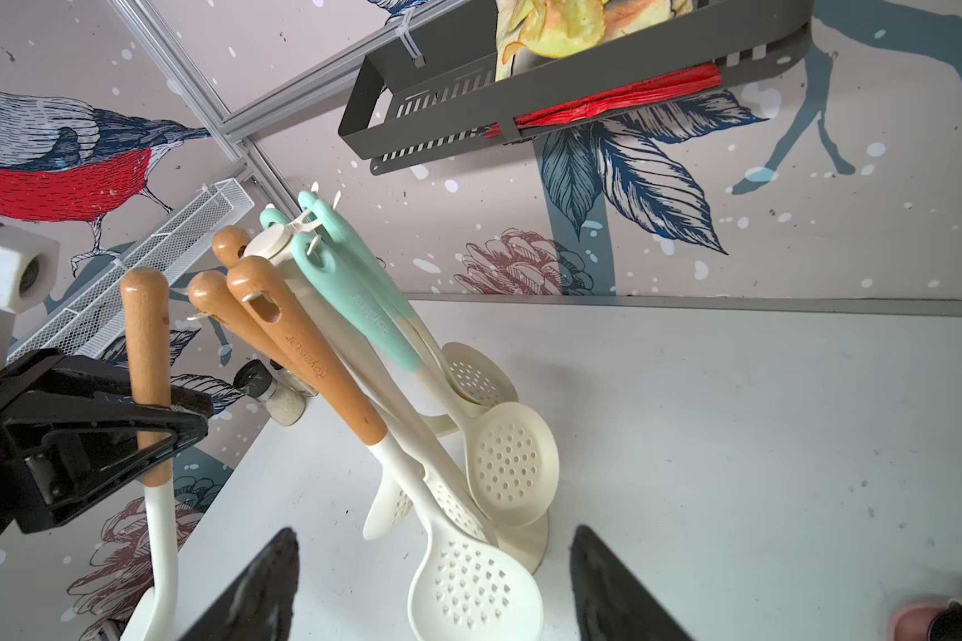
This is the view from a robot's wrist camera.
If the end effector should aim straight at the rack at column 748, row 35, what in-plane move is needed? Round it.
Right by 0.19 m, up by 0.14 m

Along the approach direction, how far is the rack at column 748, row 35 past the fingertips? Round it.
0.22 m

